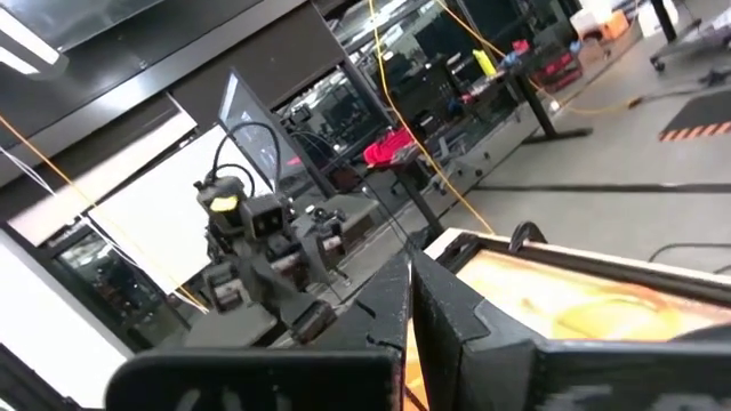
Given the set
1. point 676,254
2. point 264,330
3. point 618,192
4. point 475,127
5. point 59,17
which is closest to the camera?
point 264,330

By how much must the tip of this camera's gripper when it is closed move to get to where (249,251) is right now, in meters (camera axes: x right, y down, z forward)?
(-0.172, 0.041, 0.370)

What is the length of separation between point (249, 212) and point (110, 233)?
3478mm

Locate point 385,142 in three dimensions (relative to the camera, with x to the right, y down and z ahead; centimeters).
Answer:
(8.9, -53.4, 311.2)

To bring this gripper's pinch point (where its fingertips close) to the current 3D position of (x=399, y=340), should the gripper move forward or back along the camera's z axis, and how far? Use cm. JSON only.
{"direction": "back", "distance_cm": 4.9}

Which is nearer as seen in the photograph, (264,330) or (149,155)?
(264,330)

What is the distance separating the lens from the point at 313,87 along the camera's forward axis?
3.596 metres

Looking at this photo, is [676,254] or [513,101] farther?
[513,101]

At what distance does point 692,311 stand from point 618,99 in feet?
12.344

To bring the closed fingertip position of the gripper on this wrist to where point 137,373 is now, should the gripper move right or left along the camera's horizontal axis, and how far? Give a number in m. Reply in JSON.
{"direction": "left", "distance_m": 0.033}

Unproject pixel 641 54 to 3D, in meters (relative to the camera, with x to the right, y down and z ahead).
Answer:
(2.959, -1.688, 4.086)

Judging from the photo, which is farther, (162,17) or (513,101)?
(513,101)

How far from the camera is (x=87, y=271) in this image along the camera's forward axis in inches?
127.78

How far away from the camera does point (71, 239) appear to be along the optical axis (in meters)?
3.195

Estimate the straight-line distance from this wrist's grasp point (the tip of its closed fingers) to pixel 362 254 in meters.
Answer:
3.888

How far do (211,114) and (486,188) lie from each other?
8.814ft

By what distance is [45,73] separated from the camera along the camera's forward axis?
2.306 meters

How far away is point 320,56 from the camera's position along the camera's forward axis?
3.702m

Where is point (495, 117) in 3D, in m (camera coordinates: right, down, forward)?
(1.572, -1.164, 4.849)

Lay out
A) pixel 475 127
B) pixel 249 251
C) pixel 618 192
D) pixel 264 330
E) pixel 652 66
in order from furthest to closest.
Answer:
pixel 475 127 → pixel 652 66 → pixel 618 192 → pixel 264 330 → pixel 249 251

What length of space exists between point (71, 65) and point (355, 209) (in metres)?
3.373

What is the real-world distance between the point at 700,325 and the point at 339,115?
346.4cm

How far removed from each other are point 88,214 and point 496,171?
12.431 ft

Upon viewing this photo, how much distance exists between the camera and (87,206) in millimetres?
3224

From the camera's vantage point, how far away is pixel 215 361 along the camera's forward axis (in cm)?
3.5

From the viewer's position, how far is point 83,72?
312.3 cm

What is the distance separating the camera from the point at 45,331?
295.2 cm
